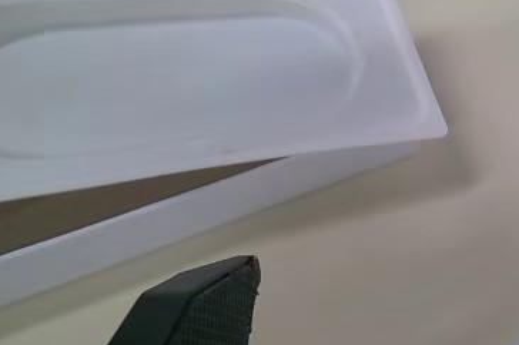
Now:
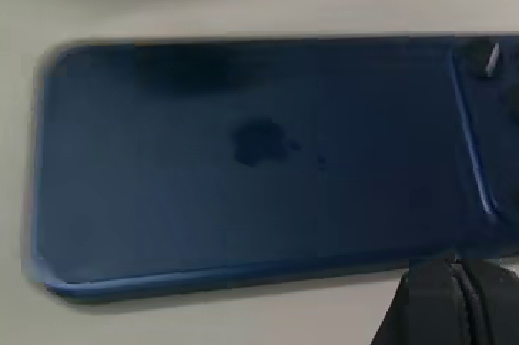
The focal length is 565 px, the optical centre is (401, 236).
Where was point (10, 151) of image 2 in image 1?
out of view
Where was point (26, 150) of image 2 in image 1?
out of view
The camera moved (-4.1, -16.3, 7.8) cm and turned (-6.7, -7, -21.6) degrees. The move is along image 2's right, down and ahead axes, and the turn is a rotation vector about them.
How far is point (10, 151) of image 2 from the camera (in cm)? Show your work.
Same point in image 1: out of view, so can't triangulate
Depth: about 15.5 cm
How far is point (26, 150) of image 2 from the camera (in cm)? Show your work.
Same point in image 1: out of view, so can't triangulate
Depth: about 15.6 cm
